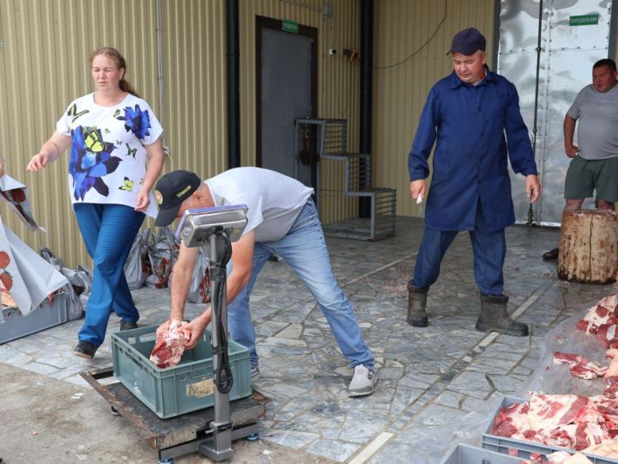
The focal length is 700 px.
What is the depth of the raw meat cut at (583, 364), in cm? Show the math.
Edges: (553, 355), (604, 376)
Real span ≈ 35.7 cm
Apparent span = √((604 - 553)² + (376 - 355)²) = 55 px
Depth = focal length · real span / apparent span = 700 · 35.7 / 55 = 454.4 cm
